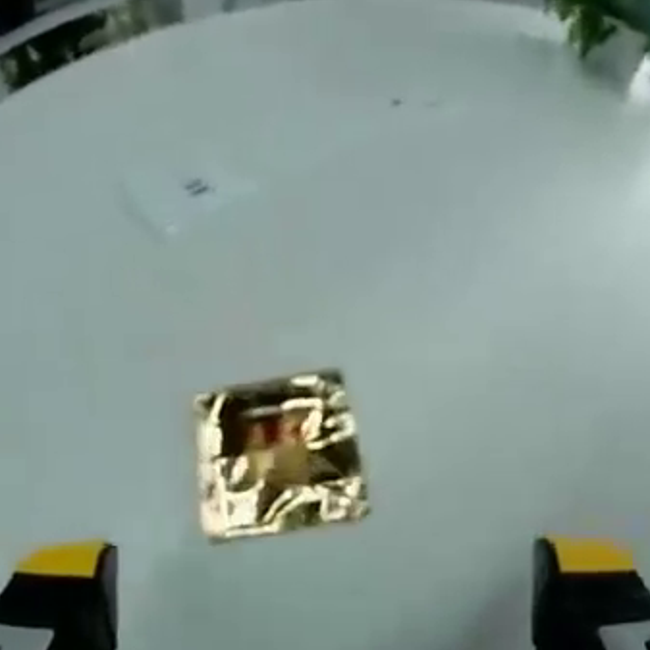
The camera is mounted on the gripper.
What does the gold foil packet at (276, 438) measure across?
About 0.063 m
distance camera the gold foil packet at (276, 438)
About 0.161 m
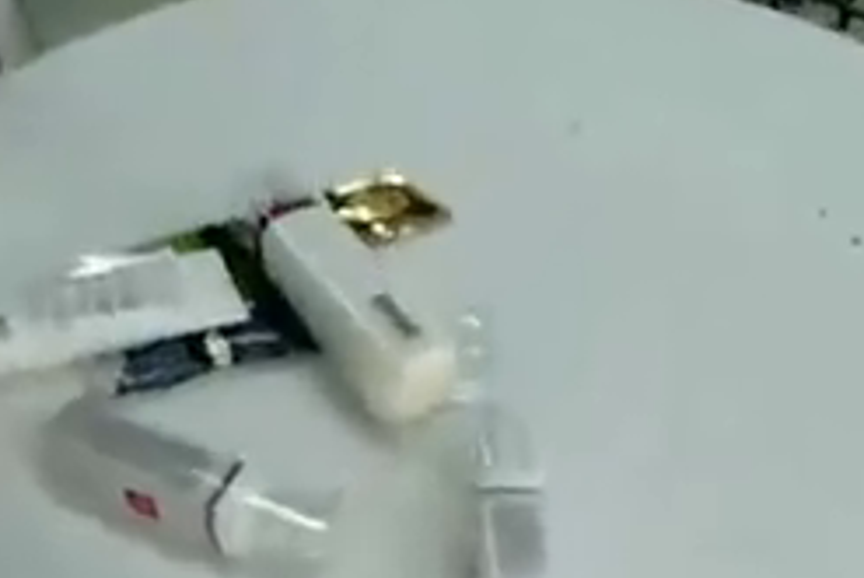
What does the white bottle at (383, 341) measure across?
About 0.043 m
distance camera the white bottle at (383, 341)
About 0.305 m
